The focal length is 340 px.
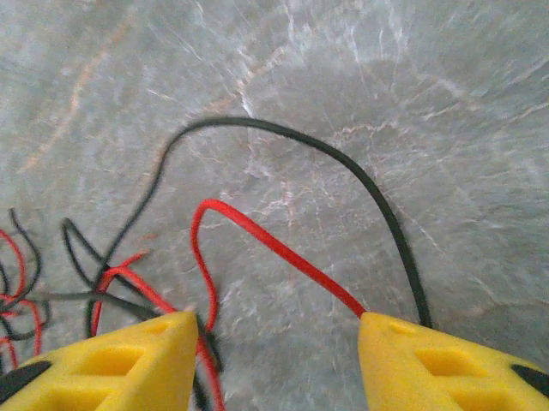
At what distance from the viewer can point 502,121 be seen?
0.331ft

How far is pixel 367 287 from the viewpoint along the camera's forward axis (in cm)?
11.9

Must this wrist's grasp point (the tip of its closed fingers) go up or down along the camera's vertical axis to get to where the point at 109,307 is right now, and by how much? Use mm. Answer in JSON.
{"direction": "down", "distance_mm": 28}

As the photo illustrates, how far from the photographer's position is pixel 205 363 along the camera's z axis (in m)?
0.154

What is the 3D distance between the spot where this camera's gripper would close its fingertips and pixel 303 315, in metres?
0.041

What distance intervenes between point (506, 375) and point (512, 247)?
5.0 centimetres

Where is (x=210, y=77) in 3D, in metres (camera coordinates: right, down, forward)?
(-0.034, -0.063, 0.169)

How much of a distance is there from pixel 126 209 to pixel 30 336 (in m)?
0.147

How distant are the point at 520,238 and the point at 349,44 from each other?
0.090m

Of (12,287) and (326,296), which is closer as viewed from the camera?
(326,296)

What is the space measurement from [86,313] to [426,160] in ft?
0.660

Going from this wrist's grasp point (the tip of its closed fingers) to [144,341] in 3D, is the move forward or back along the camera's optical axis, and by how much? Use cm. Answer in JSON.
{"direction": "back", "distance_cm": 2.1}

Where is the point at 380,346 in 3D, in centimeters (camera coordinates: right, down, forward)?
(2.4, 3.3, 7.7)

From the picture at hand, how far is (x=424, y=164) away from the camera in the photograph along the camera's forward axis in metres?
0.112

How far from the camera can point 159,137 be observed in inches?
7.37

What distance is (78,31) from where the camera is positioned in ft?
0.806

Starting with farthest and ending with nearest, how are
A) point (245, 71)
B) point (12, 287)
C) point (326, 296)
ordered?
1. point (12, 287)
2. point (245, 71)
3. point (326, 296)

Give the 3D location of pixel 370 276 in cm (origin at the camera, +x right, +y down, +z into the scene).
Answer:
(3.3, 2.6, 11.9)

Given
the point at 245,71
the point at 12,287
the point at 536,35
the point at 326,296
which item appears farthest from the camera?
the point at 12,287

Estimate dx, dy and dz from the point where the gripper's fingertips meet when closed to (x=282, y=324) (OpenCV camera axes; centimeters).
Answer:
(0.2, 1.5, 4.3)

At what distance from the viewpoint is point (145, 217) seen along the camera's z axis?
0.189 metres

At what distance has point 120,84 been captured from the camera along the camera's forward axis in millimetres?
211

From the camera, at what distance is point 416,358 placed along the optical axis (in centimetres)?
6.7

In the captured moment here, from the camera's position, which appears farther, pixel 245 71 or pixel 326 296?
pixel 245 71

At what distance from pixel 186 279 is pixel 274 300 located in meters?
0.053
